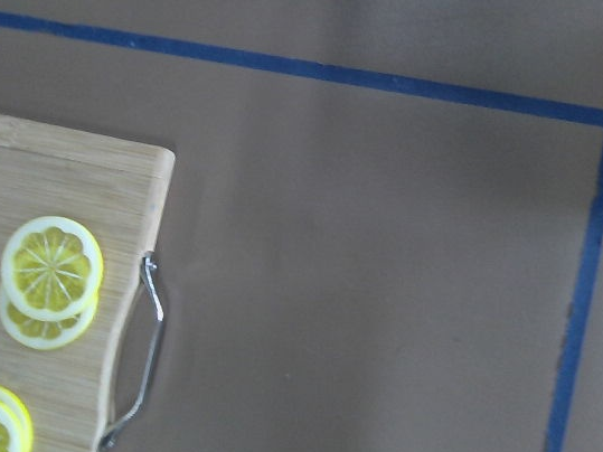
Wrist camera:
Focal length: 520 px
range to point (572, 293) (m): 0.288
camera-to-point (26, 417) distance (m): 0.297
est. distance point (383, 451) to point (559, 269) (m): 0.143
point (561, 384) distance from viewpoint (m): 0.287
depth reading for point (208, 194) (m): 0.310
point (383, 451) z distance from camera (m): 0.296
